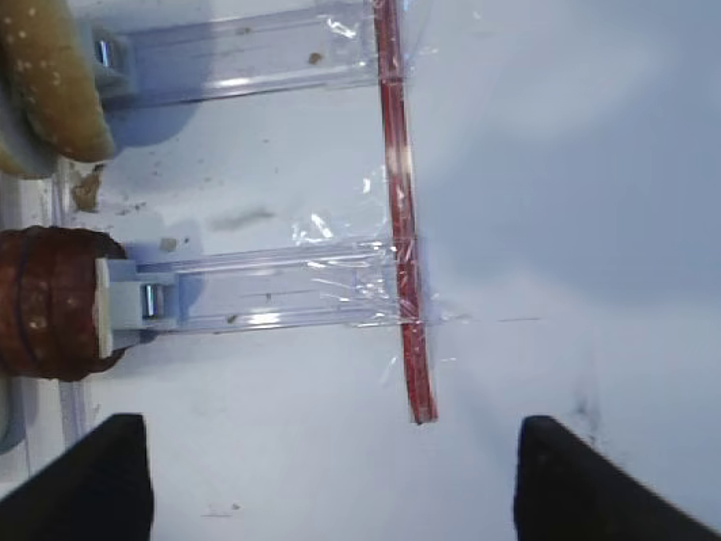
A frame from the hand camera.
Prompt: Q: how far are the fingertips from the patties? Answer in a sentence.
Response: Right now, the patties is 7.3 in from the gripper tips.

